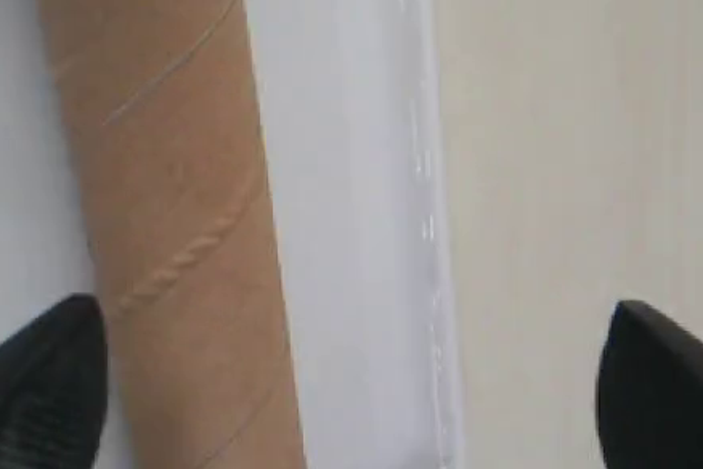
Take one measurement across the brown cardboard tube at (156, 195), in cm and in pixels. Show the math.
True size ≈ 4.4 cm
Edge pixels: (84, 209), (267, 174)
Apparent size = sqrt((267 - 84)^2 + (209 - 174)^2) = 186 px
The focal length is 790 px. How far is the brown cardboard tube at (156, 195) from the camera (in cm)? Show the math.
Depth = focal length * true size / apparent size = 790 * 4.4 / 186 = 18.7 cm
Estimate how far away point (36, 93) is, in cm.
21.5
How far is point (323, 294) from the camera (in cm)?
28.4
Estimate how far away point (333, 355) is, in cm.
29.0
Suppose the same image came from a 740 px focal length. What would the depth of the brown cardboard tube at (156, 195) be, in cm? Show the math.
Depth = focal length * true size / apparent size = 740 * 4.4 / 186 = 17.5 cm
